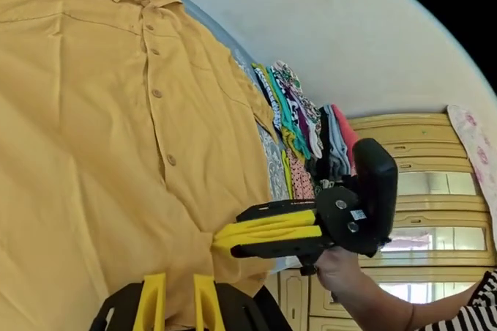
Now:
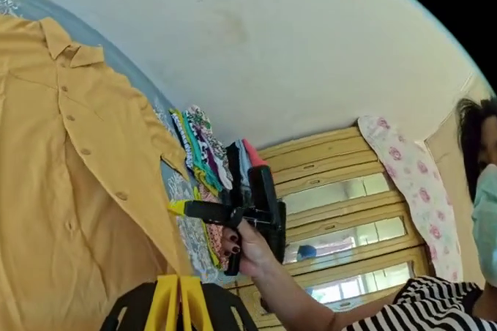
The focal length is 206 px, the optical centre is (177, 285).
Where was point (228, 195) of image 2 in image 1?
[314, 164]
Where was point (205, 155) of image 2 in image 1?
[295, 116]
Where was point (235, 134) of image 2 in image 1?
[322, 98]
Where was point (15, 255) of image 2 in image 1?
[74, 217]
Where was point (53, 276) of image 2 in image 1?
[125, 247]
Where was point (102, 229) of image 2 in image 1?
[189, 188]
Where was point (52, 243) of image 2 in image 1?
[126, 202]
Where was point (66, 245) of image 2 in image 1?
[145, 206]
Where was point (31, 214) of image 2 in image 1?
[98, 164]
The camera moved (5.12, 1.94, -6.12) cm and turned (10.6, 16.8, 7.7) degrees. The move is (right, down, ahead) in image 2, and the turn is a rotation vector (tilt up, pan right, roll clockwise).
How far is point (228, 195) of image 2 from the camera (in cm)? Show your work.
In image 1: (314, 164)
Lens distortion: too large to triangulate
Estimated depth ≈ 134.2 cm
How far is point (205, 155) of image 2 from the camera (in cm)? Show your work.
In image 1: (295, 116)
Lens distortion: too large to triangulate
Estimated depth ≈ 83.7 cm
